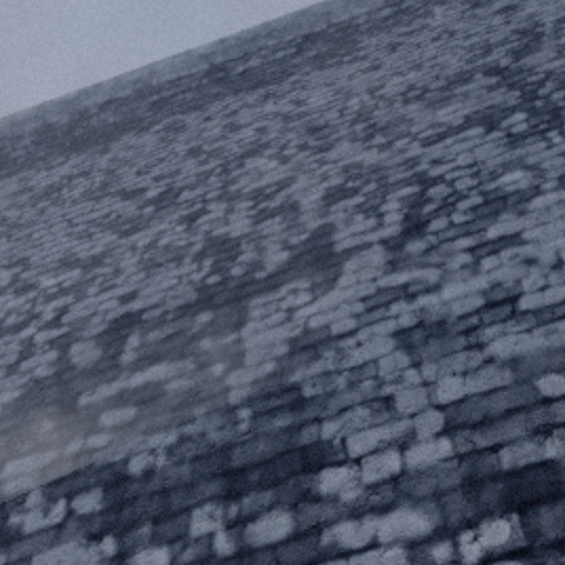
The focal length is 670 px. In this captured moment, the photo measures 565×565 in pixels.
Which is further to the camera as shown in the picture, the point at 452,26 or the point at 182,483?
the point at 452,26

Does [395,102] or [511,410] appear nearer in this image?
[511,410]

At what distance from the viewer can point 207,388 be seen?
571 centimetres

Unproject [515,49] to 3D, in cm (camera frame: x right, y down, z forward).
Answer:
(266, -257, 781)

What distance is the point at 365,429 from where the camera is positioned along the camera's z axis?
476 centimetres

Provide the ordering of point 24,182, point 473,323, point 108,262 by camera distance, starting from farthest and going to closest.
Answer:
point 24,182, point 108,262, point 473,323

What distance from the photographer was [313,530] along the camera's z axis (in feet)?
14.3

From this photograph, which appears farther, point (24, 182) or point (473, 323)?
point (24, 182)

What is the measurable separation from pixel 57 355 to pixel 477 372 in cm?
411

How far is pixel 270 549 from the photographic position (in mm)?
4373

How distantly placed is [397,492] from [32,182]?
742 centimetres

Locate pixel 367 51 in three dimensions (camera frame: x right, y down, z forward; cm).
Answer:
(117, -284, 917)

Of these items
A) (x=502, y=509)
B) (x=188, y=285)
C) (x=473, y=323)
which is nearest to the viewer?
(x=502, y=509)

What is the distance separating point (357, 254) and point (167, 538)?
9.63ft

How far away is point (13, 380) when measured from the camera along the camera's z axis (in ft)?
22.6

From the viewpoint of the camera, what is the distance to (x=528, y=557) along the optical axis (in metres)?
3.61

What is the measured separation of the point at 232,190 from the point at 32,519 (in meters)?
4.00

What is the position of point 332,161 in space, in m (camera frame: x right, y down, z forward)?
(0.59, -1.24, 7.58)

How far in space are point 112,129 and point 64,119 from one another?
879 mm

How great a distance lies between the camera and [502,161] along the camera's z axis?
21.0 ft

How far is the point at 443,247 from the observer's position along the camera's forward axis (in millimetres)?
5822

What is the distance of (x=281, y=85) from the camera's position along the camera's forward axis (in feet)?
30.8

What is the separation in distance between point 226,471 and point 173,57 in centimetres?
724
